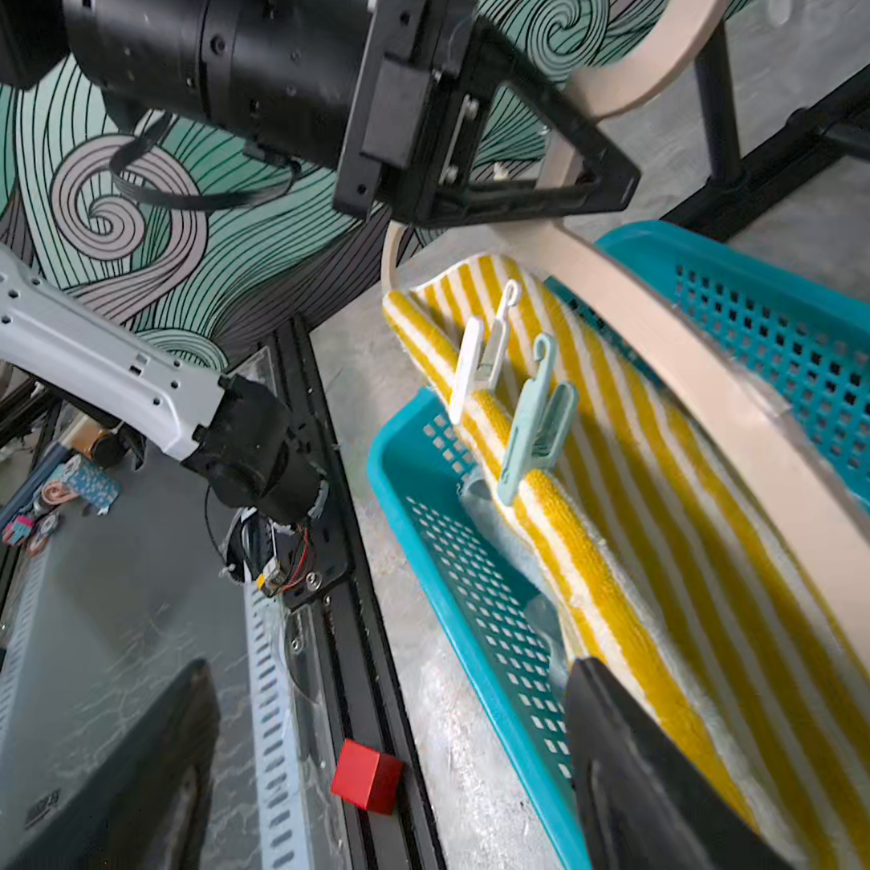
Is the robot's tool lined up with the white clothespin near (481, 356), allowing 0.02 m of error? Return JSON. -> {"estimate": false}
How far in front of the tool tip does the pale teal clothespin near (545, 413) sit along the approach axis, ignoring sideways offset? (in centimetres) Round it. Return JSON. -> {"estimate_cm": 12}
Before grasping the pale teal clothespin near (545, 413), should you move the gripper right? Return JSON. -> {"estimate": true}
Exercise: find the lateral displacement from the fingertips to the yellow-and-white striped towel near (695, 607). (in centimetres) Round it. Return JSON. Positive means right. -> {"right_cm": 12}
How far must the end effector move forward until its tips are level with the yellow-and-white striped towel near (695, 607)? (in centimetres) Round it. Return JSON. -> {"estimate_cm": 10}
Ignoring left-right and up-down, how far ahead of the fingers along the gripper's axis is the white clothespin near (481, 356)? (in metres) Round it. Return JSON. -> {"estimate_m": 0.17}
